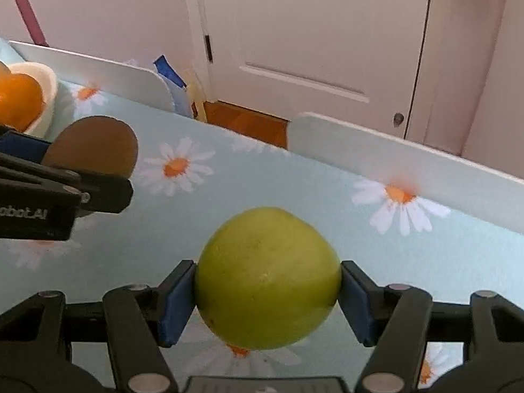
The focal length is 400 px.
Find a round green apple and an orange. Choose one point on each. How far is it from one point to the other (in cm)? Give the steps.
Round green apple: pixel (266, 283), depth: about 11.6 cm
Orange: pixel (11, 100), depth: about 25.0 cm
Gap in the image plane: about 21.0 cm
Depth gap = 25.0 - 11.6 = 13.4 cm
Total distance = sqrt(gap in the image plane^2 + depth gap^2) = sqrt(21.0^2 + 13.4^2) = 24.9 cm
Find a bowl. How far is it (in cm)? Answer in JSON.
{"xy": [44, 121], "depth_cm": 28.4}
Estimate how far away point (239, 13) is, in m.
1.260
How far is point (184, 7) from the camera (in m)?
1.319
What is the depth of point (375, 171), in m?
0.251
